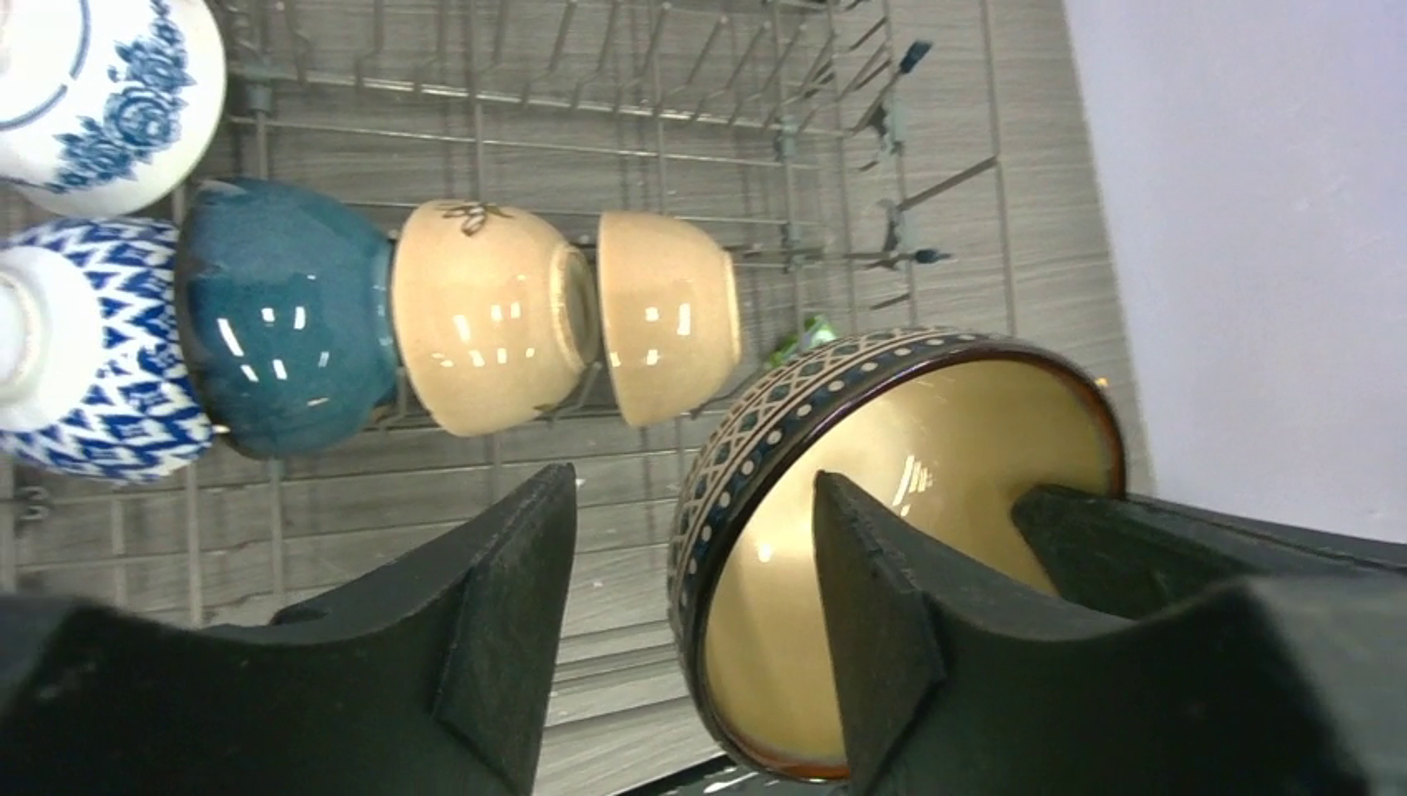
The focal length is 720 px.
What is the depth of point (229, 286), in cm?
26.4
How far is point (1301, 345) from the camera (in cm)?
55.1
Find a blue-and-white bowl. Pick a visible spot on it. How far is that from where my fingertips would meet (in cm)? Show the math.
Where the fingertips would meet: at (691, 488), depth ≈ 14.9 cm
Blue-and-white bowl: at (105, 422), depth ≈ 26.8 cm
Ahead = object depth − fingertip depth = 26.8 − 14.9 = 11.9 cm
Right of the fingertips ≈ -22.3 cm
Down from the fingertips ≈ -1.1 cm
Distance = √(ahead² + right² + down²) = √(11.9² + (-22.3)² + (-1.1)²) = 25.3 cm
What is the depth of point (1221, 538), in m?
0.151
